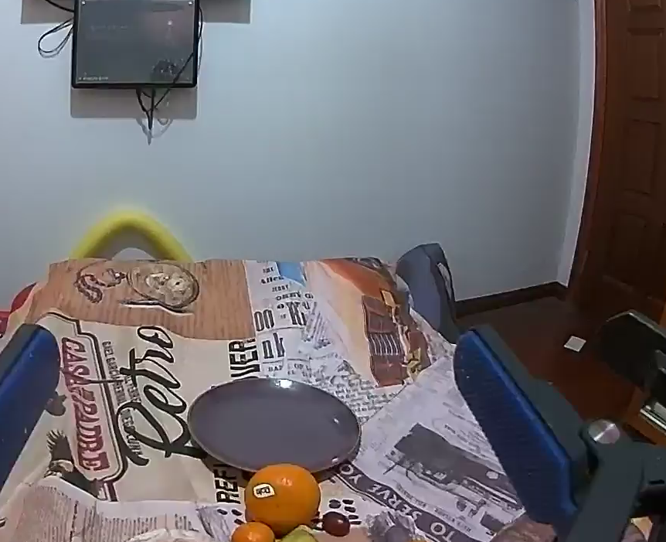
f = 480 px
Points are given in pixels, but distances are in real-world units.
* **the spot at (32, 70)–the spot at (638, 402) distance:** 2.198 metres
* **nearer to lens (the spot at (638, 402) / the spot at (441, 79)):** the spot at (638, 402)
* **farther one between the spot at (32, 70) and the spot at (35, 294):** the spot at (32, 70)
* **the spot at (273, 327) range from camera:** 0.750 metres
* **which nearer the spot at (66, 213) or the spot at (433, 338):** the spot at (433, 338)
